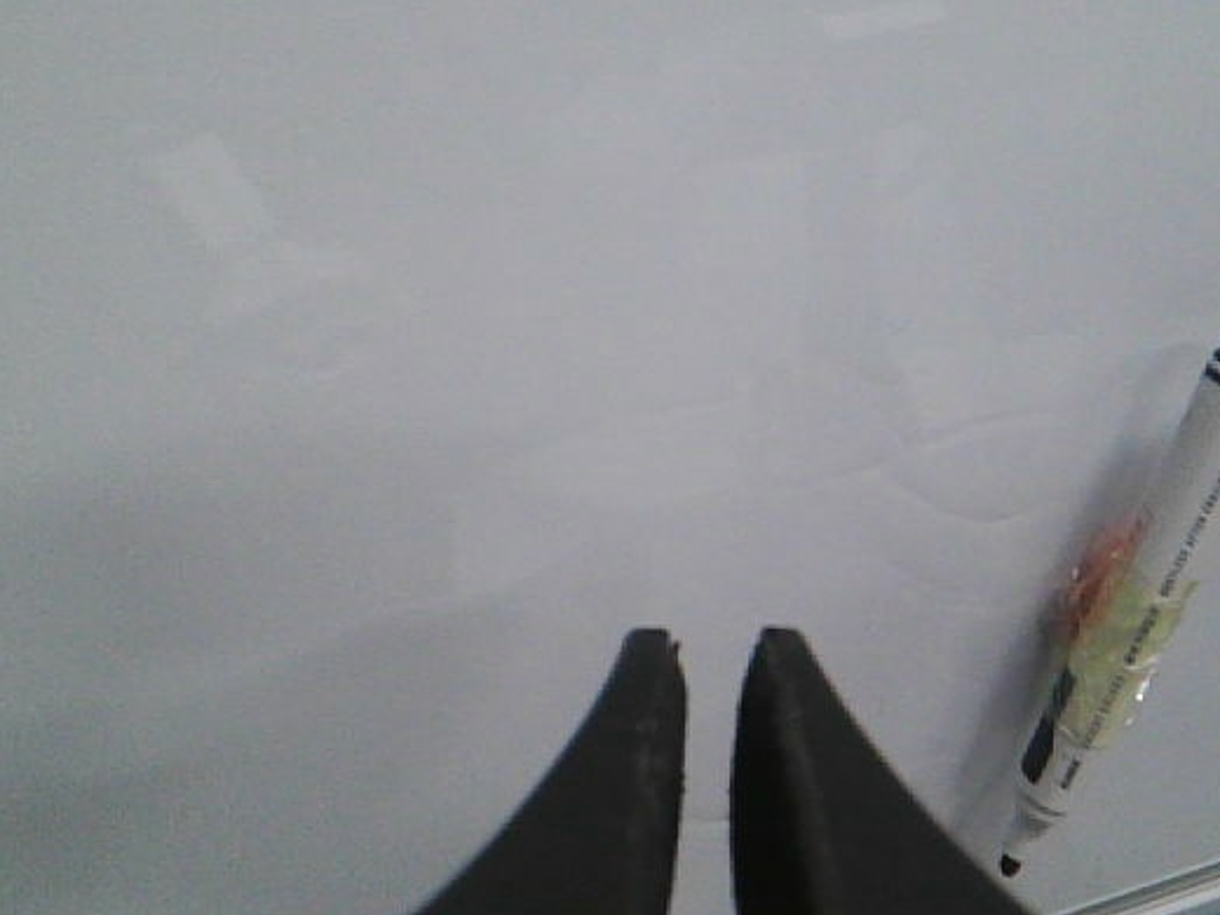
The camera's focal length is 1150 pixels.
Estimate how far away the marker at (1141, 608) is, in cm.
24.0
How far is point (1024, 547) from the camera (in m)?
0.242
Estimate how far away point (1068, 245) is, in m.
0.212
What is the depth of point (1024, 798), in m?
0.274
